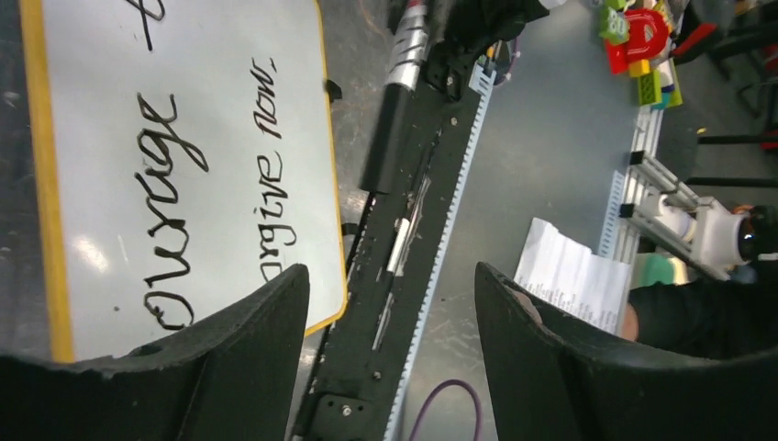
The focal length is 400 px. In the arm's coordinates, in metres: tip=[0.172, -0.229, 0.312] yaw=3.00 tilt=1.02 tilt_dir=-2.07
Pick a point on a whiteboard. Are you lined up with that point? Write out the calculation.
Whiteboard: at (179, 96)
Where the gripper would land, going straight down: (273, 255)
Offset right in the picture ≈ -0.070 m
Offset up in the picture ≈ 0.101 m
Picture right, in the arm's axes = (cos(yaw), sin(yaw)) = (cos(3.00), sin(3.00)) = (-0.990, 0.141)
Picture up, in the arm's axes = (-sin(yaw), cos(yaw)) = (-0.141, -0.990)
Move = offset right × picture right + offset up × picture up = -0.070 × (-0.990, 0.141) + 0.101 × (-0.141, -0.990) = (0.055, -0.110) m
Goal = tip + move = (0.172, -0.229) + (0.055, -0.110) = (0.227, -0.339) m
Length of the move = √(0.055² + (-0.110)²) = 0.123 m
Lined up (within 0.02 m)? 0.123 ≥ 0.02, so no
